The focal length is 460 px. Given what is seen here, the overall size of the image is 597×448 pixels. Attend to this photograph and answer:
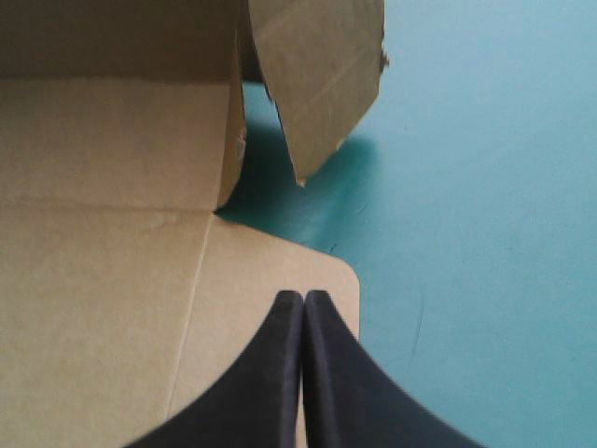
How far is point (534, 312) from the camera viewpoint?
0.789ft

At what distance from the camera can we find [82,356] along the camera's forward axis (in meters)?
0.251

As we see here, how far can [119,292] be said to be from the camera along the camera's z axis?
267 millimetres

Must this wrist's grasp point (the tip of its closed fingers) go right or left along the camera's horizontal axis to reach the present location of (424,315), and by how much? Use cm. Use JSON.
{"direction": "right", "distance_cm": 6.6}

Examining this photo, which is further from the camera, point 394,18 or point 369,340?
point 394,18

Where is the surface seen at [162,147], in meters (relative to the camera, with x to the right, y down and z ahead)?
(-0.092, -0.038, 0.316)

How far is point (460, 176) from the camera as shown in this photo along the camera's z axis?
28.4 cm

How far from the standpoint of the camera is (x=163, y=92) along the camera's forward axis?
0.340 metres

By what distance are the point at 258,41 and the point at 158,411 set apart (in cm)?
18.4

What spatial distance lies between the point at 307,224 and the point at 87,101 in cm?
19.5

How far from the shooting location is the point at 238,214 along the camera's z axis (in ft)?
0.936

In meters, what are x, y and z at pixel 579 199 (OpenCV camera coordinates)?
(0.164, -0.002, 0.270)

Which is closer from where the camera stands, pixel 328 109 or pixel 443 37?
pixel 328 109

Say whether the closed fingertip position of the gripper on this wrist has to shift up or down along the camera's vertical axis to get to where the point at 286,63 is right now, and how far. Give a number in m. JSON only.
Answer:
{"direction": "up", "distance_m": 0.092}

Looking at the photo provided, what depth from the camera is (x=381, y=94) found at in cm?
32.4

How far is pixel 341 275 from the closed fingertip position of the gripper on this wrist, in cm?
13.9

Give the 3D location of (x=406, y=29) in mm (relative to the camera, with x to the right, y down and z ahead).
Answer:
(83, -132, 354)

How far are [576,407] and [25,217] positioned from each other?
32.6 centimetres

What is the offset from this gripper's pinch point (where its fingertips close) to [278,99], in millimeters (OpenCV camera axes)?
(-10, -78, 81)

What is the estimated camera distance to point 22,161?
320 millimetres

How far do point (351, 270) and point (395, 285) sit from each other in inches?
0.99

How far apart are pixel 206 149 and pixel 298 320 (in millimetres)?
228

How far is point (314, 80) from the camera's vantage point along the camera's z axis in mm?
219

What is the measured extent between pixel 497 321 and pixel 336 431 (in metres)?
0.205

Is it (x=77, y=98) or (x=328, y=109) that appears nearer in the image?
(x=328, y=109)
